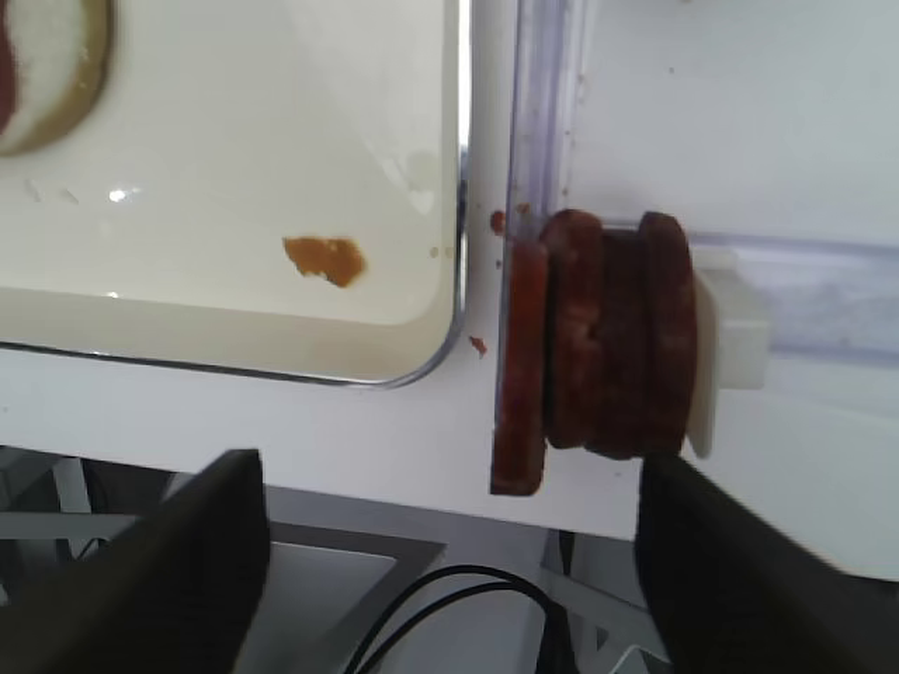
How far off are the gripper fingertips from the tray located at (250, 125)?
The gap between the jaw tips and the tray located at (250, 125) is about 13.5 centimeters.

